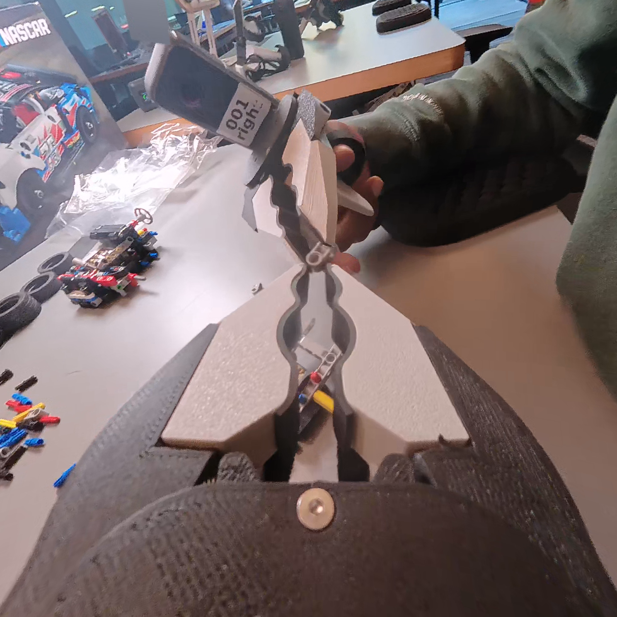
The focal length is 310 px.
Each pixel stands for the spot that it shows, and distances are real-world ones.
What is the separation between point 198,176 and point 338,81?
29.3 cm

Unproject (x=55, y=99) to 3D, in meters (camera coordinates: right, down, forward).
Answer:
(-0.402, -0.332, 0.492)

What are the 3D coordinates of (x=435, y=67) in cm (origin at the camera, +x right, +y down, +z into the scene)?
(20.5, -39.4, 48.4)

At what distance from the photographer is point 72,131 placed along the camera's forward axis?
1.704 feet

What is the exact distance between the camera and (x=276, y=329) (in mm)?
94

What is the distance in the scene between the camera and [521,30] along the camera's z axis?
0.271m

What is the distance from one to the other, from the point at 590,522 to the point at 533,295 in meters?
0.137

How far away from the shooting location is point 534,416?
17.0 cm

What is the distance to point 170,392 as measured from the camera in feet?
0.249

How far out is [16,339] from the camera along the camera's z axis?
13.70 inches

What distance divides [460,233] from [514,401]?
153 mm

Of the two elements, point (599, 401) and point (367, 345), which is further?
point (599, 401)

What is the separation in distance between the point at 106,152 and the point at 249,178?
0.507 metres

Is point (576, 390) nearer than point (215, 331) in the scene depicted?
No

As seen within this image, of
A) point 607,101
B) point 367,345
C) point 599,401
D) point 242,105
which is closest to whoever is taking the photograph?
point 367,345

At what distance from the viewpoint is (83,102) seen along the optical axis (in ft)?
1.723

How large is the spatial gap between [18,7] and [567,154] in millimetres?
739

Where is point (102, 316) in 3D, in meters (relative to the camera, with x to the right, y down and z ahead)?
(-0.218, 0.007, 0.336)

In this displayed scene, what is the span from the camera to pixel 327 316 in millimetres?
256

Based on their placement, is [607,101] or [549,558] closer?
[549,558]

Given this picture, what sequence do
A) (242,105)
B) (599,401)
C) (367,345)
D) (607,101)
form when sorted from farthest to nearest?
1. (607,101)
2. (242,105)
3. (599,401)
4. (367,345)

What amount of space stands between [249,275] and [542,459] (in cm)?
28.7

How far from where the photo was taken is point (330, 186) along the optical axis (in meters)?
0.158
